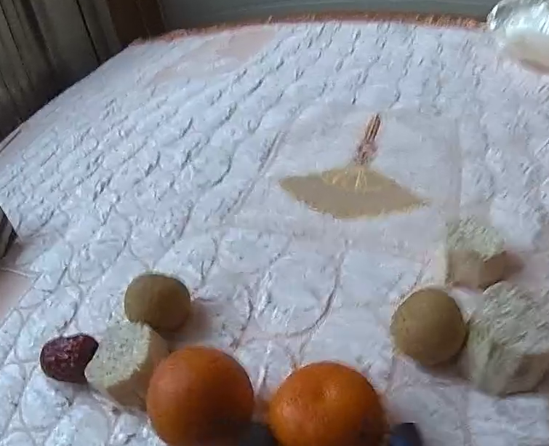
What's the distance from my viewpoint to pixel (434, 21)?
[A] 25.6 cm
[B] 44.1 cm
[B]

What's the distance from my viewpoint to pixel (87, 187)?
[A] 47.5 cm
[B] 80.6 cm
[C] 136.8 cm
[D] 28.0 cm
[D]

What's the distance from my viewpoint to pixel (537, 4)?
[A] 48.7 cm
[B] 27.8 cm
[B]

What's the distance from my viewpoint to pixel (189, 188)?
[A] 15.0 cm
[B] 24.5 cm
[B]

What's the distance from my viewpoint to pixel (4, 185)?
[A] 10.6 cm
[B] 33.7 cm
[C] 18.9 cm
[B]

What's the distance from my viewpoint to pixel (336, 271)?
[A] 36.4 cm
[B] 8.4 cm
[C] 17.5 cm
[C]

